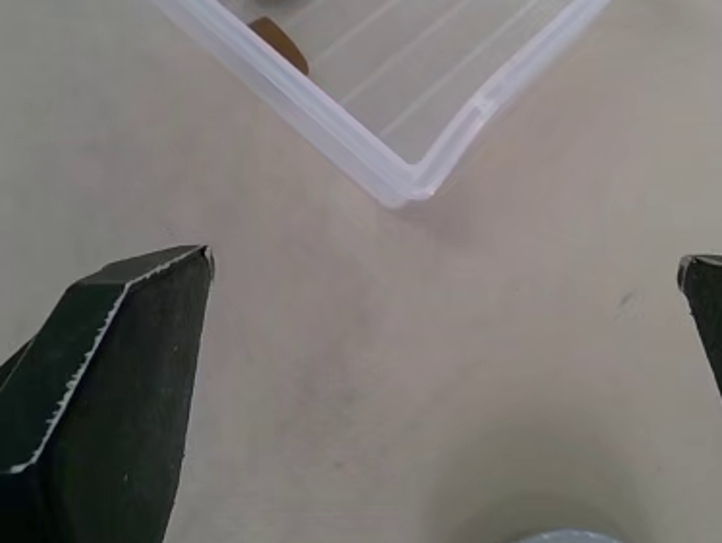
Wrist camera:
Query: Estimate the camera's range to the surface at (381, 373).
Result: 7.1 inches
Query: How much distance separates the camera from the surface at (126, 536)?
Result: 2.9 inches
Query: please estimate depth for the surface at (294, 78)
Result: 6.9 inches
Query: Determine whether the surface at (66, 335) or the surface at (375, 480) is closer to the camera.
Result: The surface at (66, 335)
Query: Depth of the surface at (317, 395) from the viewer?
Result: 6.9 inches
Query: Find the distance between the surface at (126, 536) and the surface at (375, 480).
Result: 4.1 inches
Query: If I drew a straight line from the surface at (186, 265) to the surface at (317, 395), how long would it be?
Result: 3.4 inches
